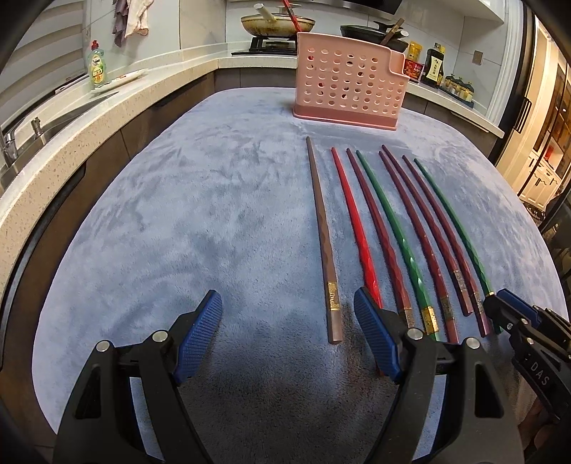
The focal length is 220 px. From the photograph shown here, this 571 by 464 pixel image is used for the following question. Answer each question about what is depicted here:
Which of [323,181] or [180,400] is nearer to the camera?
[180,400]

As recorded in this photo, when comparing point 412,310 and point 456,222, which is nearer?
point 412,310

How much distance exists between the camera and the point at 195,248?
0.497 ft

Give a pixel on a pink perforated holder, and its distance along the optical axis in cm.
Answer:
[348, 96], 28.2 cm

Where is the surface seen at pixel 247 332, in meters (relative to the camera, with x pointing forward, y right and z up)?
(0.116, -0.022, -0.058)

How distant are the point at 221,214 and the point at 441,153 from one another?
0.360 meters

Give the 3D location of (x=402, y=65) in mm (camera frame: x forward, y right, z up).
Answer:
(259, 202, 288)

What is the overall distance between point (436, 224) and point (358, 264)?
0.105 meters

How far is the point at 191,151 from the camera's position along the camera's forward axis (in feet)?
0.787

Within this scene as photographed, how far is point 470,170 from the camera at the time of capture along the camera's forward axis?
0.271 m

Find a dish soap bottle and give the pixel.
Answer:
(96,64)

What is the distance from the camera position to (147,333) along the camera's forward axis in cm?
10.7

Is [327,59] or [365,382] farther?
[327,59]

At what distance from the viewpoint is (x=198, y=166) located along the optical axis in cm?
21.7

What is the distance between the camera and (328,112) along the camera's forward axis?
307mm

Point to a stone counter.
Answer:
(65, 146)

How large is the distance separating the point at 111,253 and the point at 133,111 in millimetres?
273

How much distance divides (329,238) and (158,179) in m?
0.186

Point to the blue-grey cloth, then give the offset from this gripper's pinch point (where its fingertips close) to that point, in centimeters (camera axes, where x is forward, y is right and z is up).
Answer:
[213, 199], offset (5.4, -6.3, 6.3)

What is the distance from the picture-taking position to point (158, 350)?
6.3 centimetres

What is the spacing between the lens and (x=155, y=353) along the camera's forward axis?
6.1cm
